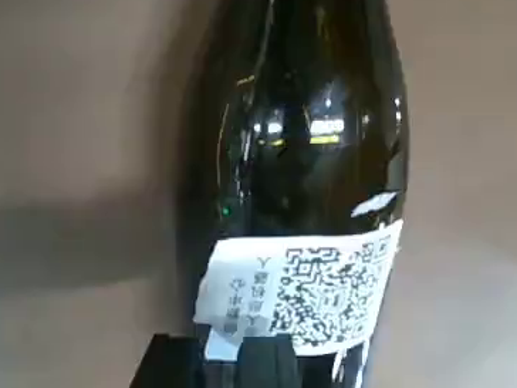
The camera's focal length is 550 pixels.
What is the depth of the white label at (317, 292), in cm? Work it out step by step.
Physical size: about 6.8 cm
Endpoints: (196, 305), (385, 285)
Size in pixels = sqrt((385 - 196)^2 + (305 - 285)^2) = 190 px
Distance from the camera = focal length * physical size / size in pixels = 550 * 6.8 / 190 = 19.7 cm
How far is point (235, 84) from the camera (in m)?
0.169
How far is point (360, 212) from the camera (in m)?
0.174
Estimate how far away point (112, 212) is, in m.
0.228
